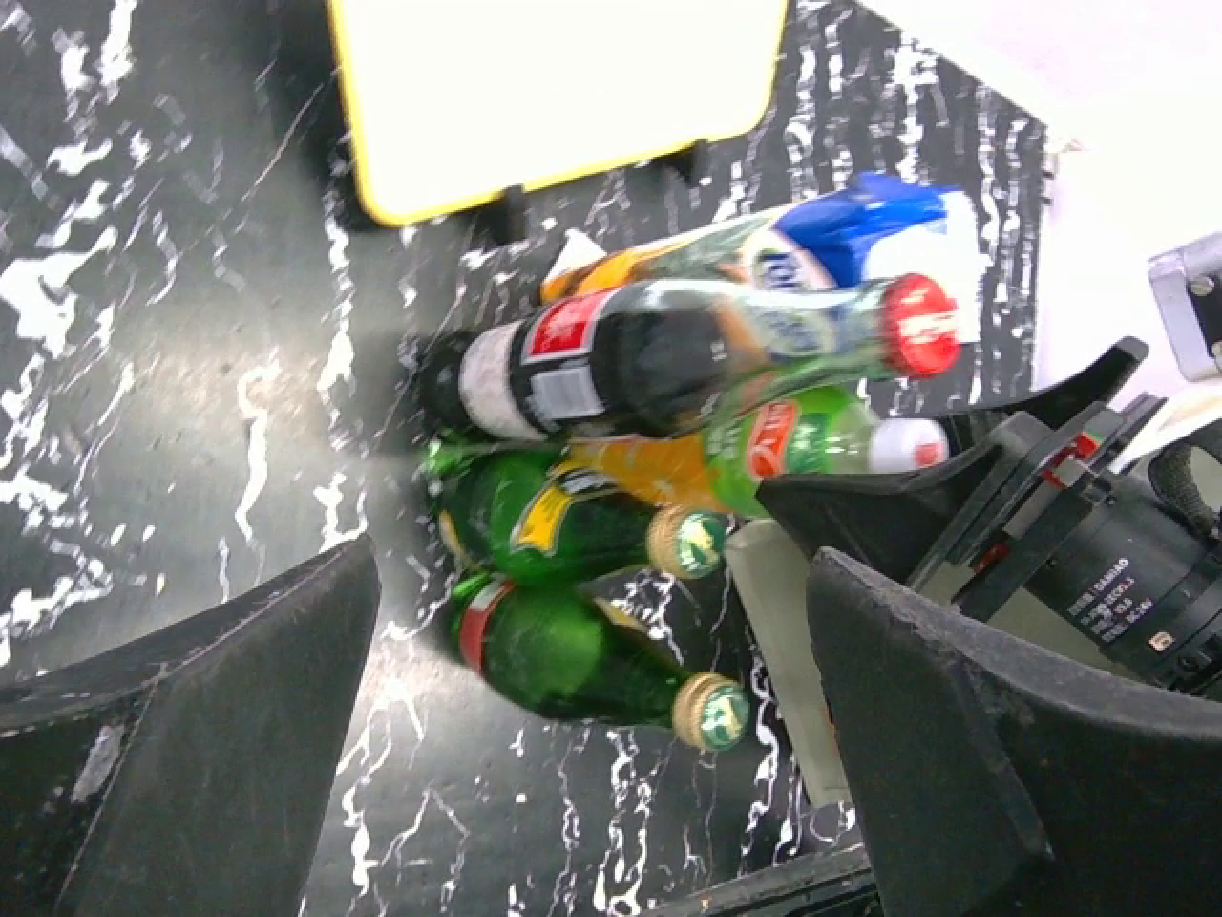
Query: A gripper sweeps horizontally across the image from the right edge to the left edge. Which does it pass first, the white cap at (909, 444) or the bottle at (541, 644)?
Result: the white cap
Query: Does nudging the bottle at (541, 644) on its left side, as the camera sees it, move it farther or closer, relative to the white cap at (909, 444)?
Result: closer
